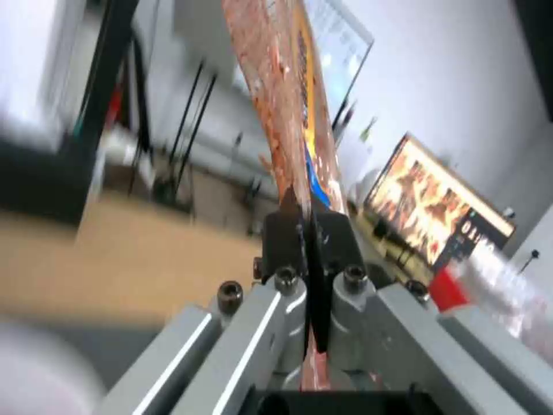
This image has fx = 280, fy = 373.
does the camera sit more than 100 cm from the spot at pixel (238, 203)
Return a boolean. True
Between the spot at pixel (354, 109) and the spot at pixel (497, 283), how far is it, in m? 2.870 m.
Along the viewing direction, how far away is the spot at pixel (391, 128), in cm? 342.1 cm.
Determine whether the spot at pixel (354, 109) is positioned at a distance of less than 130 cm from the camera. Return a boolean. False
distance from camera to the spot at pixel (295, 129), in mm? 141 mm.
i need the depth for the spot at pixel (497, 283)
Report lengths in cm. 53.6 cm.
